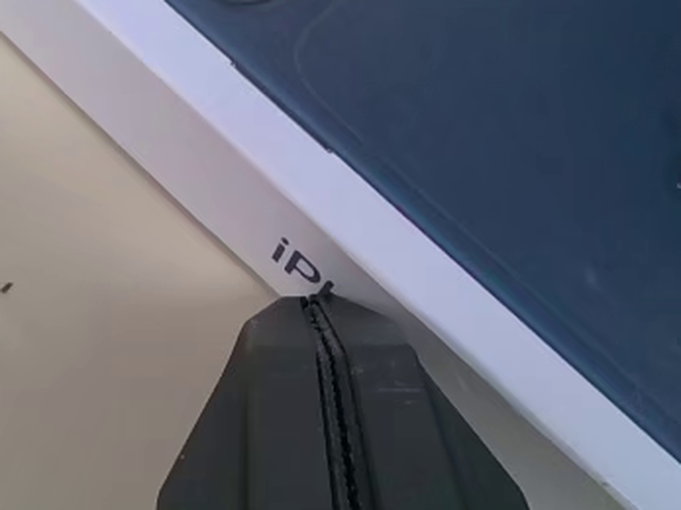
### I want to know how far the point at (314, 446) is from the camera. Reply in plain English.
Estimated at 6.6 centimetres.

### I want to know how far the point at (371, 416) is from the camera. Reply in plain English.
Estimated at 6.9 centimetres.

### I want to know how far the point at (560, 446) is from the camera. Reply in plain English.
Estimated at 8.6 centimetres.

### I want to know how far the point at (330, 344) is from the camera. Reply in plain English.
Estimated at 8.0 centimetres.

